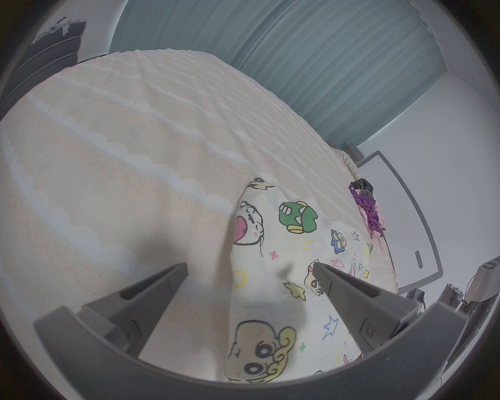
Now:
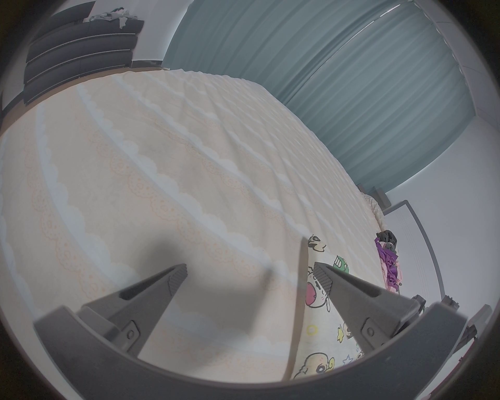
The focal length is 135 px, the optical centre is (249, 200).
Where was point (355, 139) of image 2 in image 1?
[319, 95]
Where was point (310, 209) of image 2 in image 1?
[249, 143]
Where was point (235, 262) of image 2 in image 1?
[129, 180]
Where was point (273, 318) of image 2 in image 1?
[179, 244]
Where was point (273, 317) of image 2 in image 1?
[179, 243]
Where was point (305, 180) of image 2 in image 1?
[247, 121]
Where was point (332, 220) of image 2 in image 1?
[286, 157]
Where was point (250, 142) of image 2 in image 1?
[176, 90]
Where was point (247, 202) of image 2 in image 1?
[155, 132]
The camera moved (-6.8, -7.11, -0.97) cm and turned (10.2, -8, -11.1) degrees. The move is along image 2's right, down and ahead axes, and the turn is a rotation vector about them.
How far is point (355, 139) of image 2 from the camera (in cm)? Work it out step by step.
Match in image 1: (319, 95)
Lens distortion: too large to triangulate
Estimated depth ≈ 110.4 cm
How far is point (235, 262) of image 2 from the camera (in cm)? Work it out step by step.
Match in image 1: (129, 180)
Lens distortion: too large to triangulate
Estimated depth ≈ 11.2 cm
